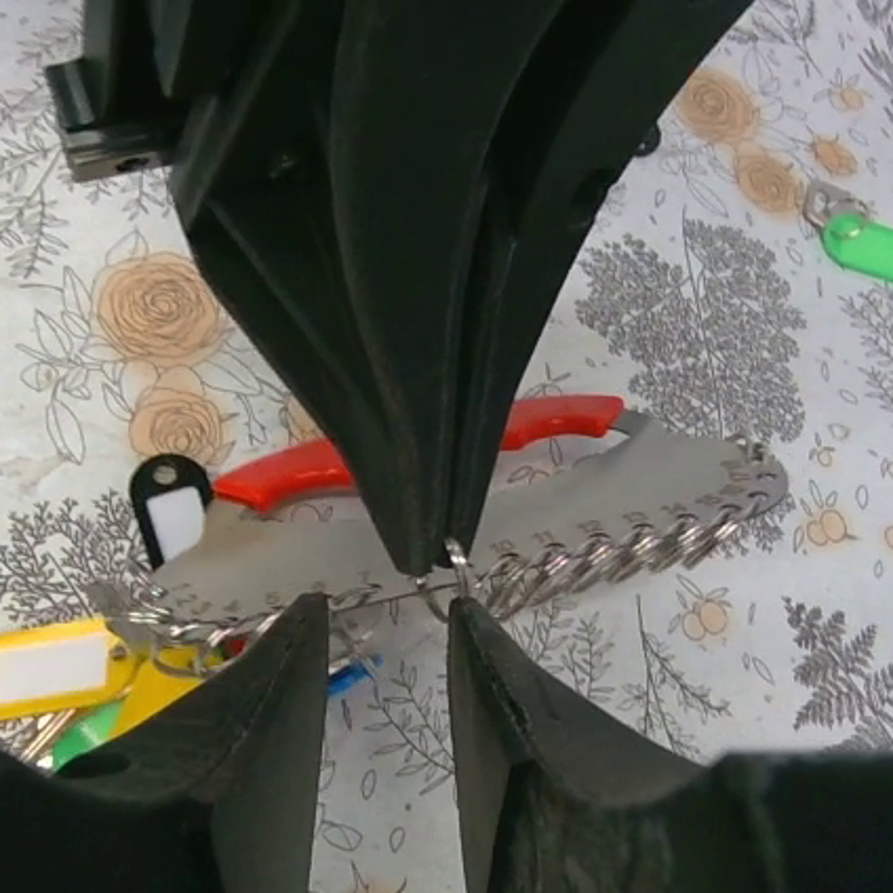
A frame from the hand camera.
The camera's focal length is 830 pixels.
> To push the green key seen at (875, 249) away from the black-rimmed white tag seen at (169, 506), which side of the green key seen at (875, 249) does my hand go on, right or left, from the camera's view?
left
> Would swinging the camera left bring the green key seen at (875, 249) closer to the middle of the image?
no
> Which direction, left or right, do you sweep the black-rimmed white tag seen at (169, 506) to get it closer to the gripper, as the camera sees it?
right
